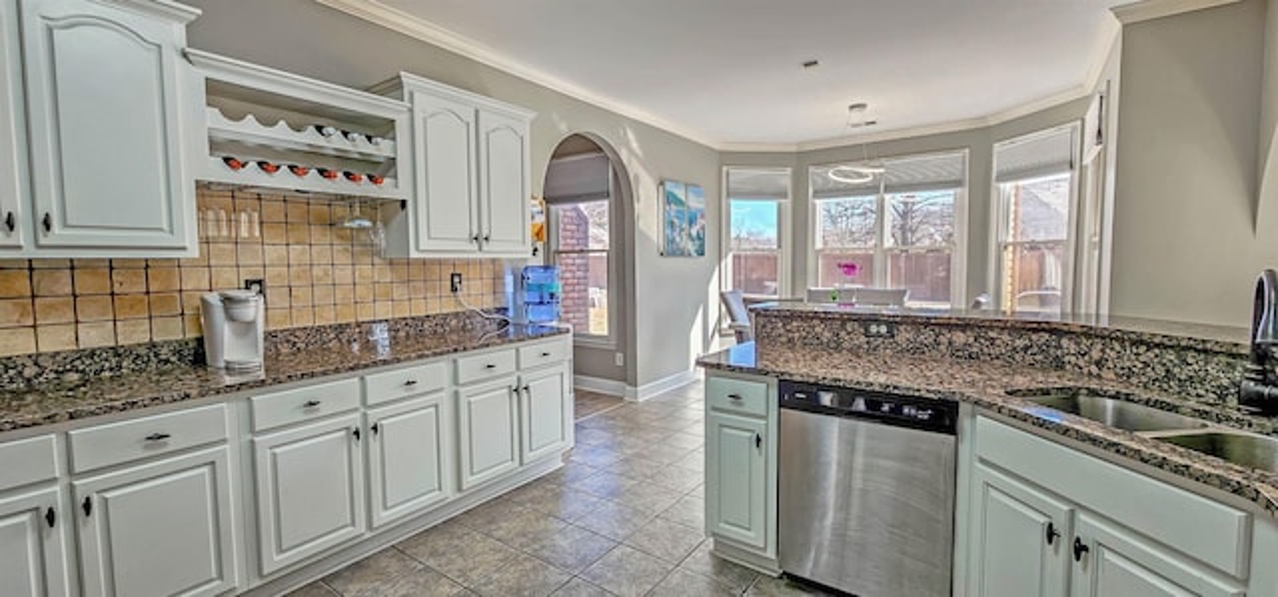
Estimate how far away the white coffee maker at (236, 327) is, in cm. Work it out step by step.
Edge pixels: (233, 289), (233, 375)
Real size ≈ 34.7 cm
Apparent size = 375 − 289 = 86 px
Focal length ≈ 560 px
Depth = focal length × real size ÷ apparent size = 560 × 34.7 ÷ 86 = 226.0 cm
